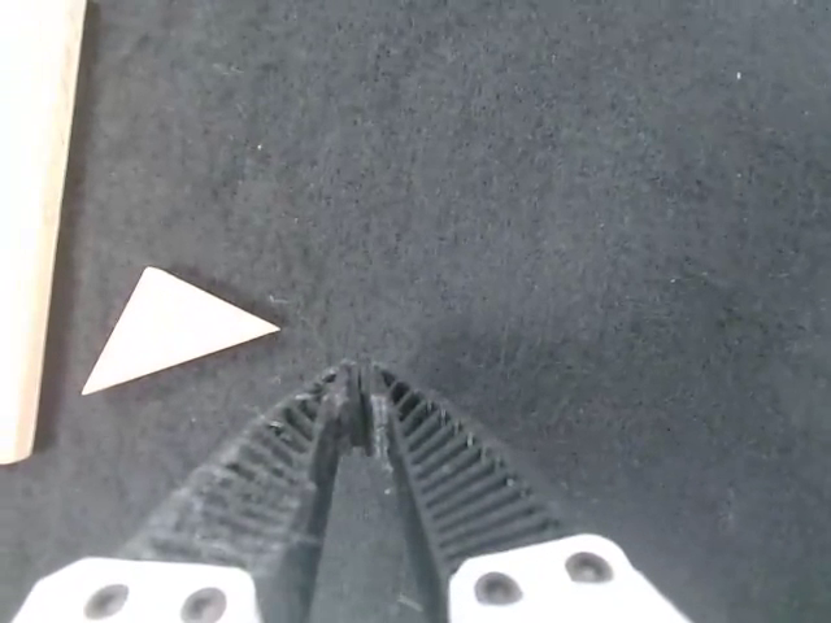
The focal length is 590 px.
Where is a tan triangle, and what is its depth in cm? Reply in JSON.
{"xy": [170, 331], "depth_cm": 14.7}
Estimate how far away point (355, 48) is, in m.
0.16
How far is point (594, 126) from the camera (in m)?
0.17
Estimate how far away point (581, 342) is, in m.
0.17
